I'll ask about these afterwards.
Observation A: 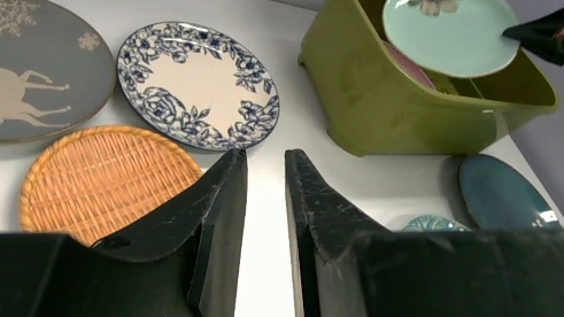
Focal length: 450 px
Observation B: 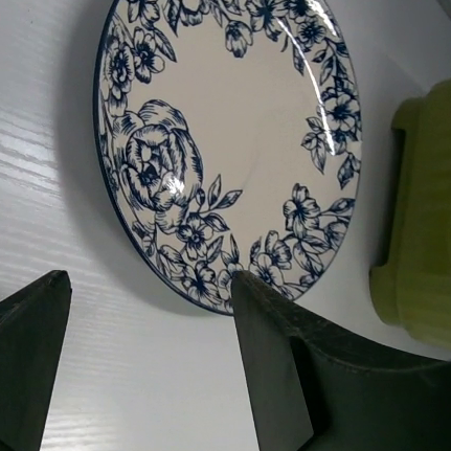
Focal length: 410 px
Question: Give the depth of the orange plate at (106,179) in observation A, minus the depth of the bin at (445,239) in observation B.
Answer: 123 mm

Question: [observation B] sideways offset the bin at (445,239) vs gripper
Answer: right 223 mm

